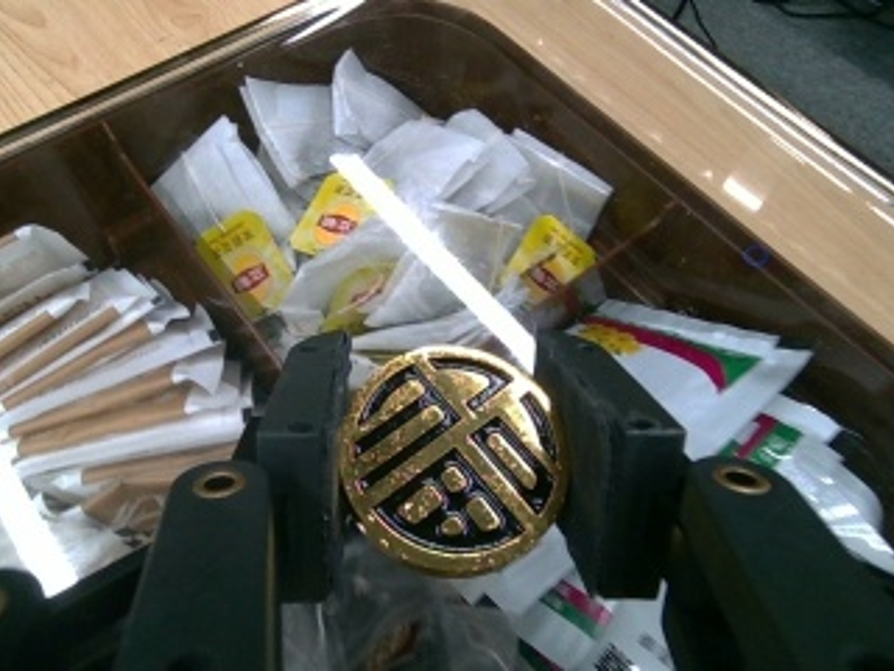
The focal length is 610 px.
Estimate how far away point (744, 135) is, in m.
0.278
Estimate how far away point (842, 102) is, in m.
1.260
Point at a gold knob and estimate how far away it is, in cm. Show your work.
Location: (451, 462)
Endpoints: (453, 348), (453, 574)
Apparent span = 574 - 348 = 226 px
Actual span ≈ 3.2 cm
Distance = focal length · actual span / apparent span = 610 · 3.2 / 226 = 8.6 cm
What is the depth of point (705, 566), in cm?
6.2
